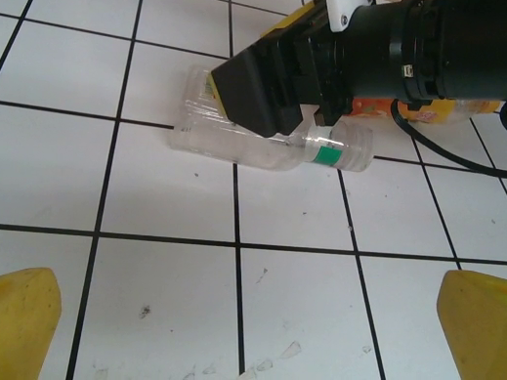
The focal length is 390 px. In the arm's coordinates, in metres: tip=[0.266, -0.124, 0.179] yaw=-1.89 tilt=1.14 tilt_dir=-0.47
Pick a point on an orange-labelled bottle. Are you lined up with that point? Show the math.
Orange-labelled bottle: at (450, 111)
Going straight down, the gripper lands at: (155, 377)
Error right in the picture ≈ 0.262 m
Error up in the picture ≈ 0.242 m
Picture right, in the arm's axes = (cos(yaw), sin(yaw)) = (cos(-1.89), sin(-1.89)) = (-0.314, -0.949)
Picture up, in the arm's axes = (-sin(yaw), cos(yaw)) = (0.949, -0.314)
Move = error right × picture right + error up × picture up = 0.262 × (-0.314, -0.949) + 0.242 × (0.949, -0.314) = (0.147, -0.325) m
New position = tip + move = (0.266, -0.124) + (0.147, -0.325) = (0.413, -0.449) m
Distance to move = √(0.147² + (-0.325)²) = 0.357 m
Lined up (within 0.02 m)? 0.357 ≥ 0.02, so no
